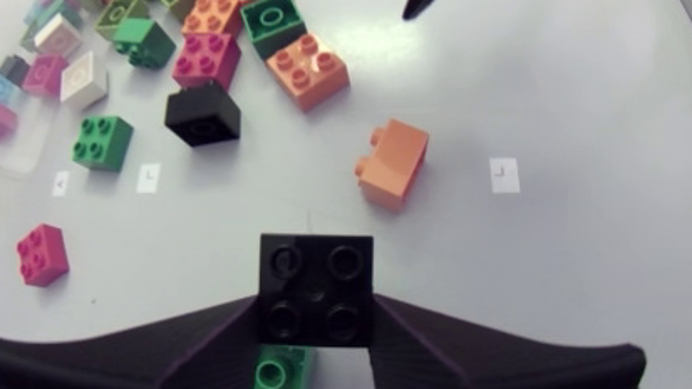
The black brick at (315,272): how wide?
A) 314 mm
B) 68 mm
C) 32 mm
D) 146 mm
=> C)
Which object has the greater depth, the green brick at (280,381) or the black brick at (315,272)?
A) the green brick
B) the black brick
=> A)
